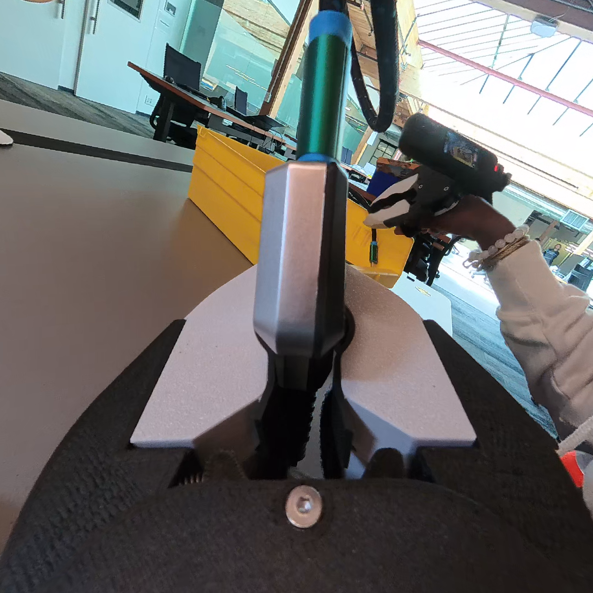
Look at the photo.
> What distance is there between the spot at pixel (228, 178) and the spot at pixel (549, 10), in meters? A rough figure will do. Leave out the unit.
4.60
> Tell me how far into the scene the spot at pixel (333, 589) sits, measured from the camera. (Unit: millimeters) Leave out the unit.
42
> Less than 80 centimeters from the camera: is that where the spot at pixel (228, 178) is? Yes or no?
yes
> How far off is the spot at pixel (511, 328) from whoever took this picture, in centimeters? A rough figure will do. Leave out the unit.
39
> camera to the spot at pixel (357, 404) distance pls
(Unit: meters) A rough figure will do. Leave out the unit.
0.07
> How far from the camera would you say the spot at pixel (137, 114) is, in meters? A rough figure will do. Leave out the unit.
4.98
